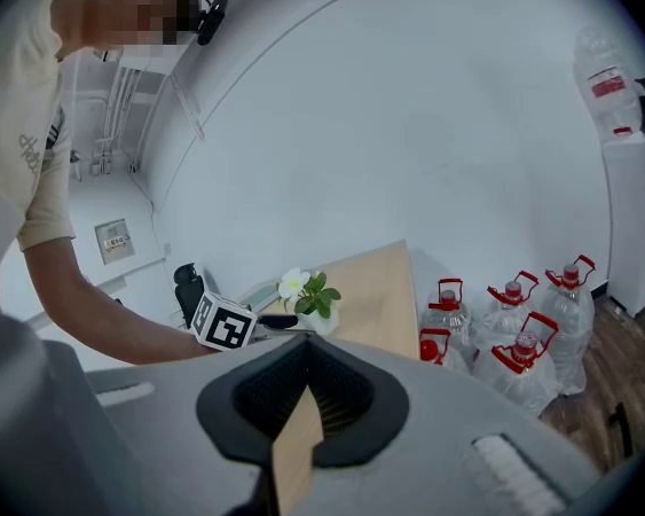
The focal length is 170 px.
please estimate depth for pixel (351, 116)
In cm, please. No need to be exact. About 65 cm.
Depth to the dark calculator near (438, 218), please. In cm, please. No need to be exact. Not in this picture.
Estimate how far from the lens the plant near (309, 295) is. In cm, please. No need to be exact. About 30 cm.
